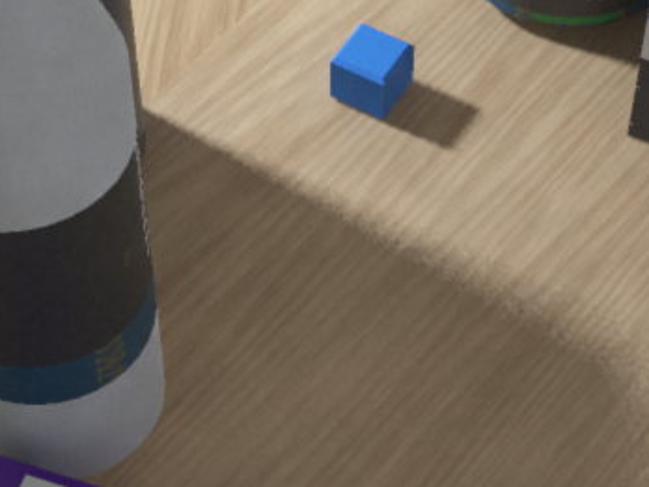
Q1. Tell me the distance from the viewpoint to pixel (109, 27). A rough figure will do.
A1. 483 millimeters

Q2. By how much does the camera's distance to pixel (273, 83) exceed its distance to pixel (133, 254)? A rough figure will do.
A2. 142 millimeters

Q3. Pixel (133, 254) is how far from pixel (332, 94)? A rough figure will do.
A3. 153 millimeters

